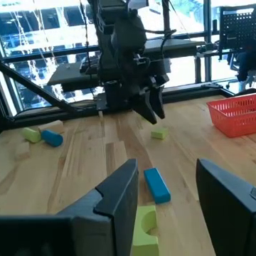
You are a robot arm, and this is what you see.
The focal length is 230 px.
The fingertips would come level with the blue bar at pixel column 156, row 183 after a forward move of 21.5 centimetres.
The off-center distance of the green block at pixel column 145, row 226 from the gripper centerline is 1.2 centimetres left.
To point straight at the blue bar at pixel column 156, row 183, the robot's hand shifts in its camera picture down.
The approach-axis offset between the TCP and the green block at pixel column 145, row 226 is 13.6 centimetres.
